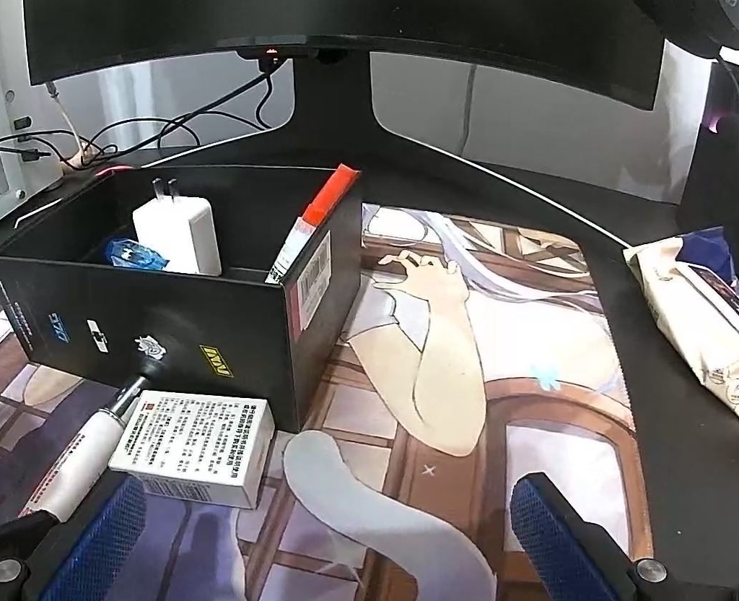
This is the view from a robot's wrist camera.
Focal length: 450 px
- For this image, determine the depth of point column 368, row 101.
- 46.8cm.
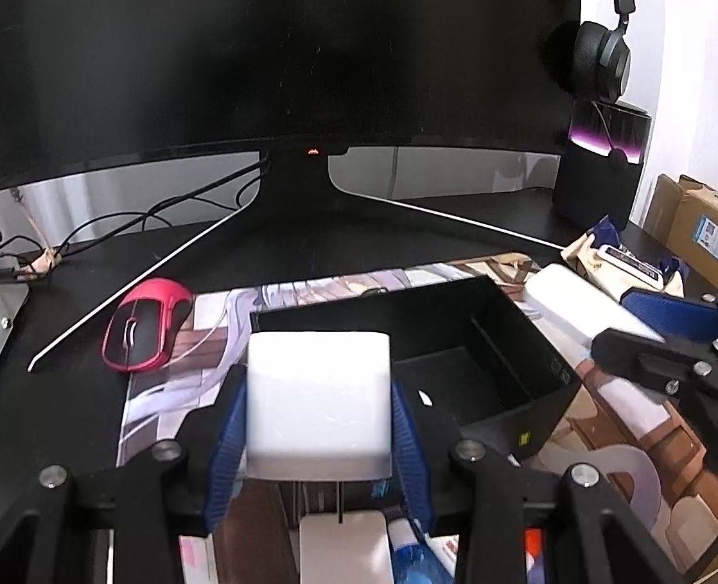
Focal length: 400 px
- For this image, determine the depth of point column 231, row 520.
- 19.6cm.
